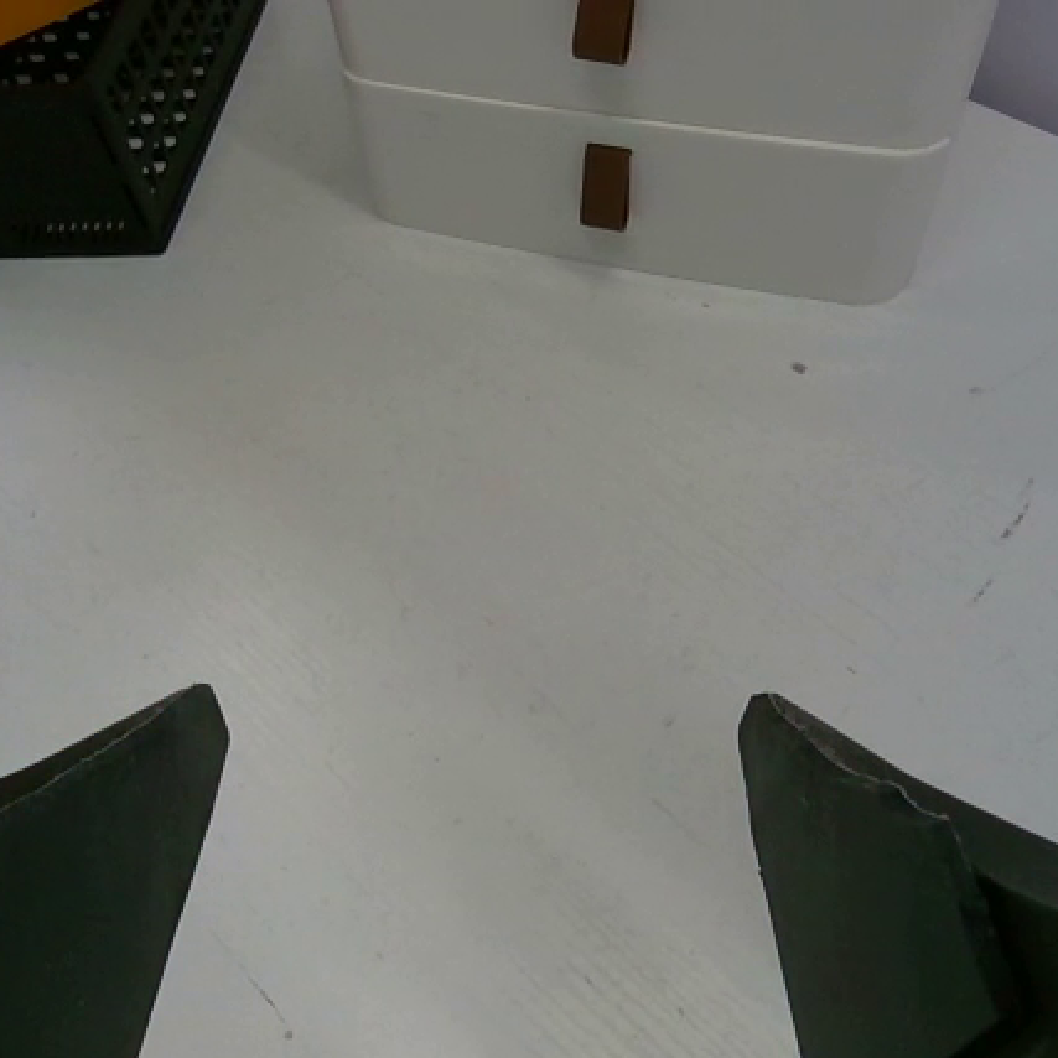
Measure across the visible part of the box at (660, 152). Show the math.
Real size ≈ 26.2 cm
Endpoints: (362, 152), (950, 152)
Size in pixels = 950 - 362 = 588 px
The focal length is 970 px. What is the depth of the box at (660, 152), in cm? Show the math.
Distance from the camera = focal length × real size / size in pixels = 970 × 26.2 / 588 = 43.2 cm
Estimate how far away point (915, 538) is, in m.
0.371
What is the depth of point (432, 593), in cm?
37.5
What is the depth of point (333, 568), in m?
0.385
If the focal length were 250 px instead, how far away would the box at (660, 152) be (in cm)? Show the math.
Distance from the camera = focal length × real size / size in pixels = 250 × 26.2 / 588 = 11.1 cm
